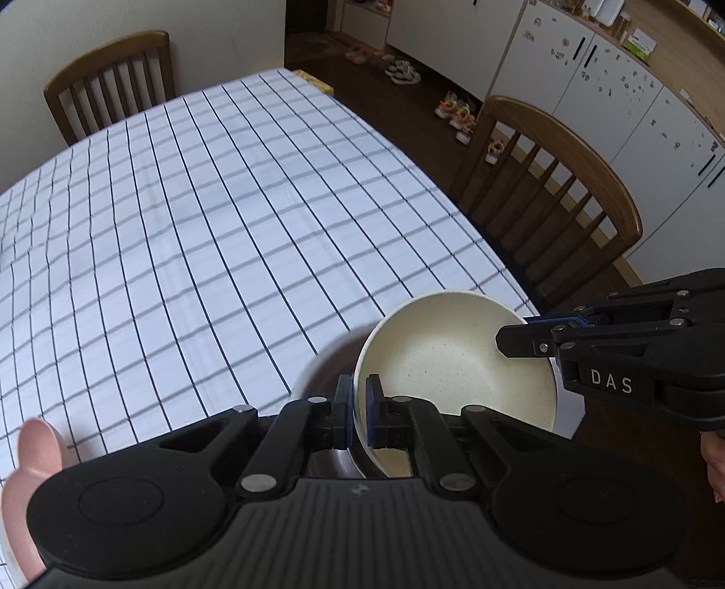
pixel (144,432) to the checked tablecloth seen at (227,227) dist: 23.3 cm
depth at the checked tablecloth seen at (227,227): 35.4 cm
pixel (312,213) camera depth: 37.8 cm
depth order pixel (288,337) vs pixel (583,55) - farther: pixel (583,55)
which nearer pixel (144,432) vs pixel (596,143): pixel (144,432)
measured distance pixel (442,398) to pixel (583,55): 180.0 cm
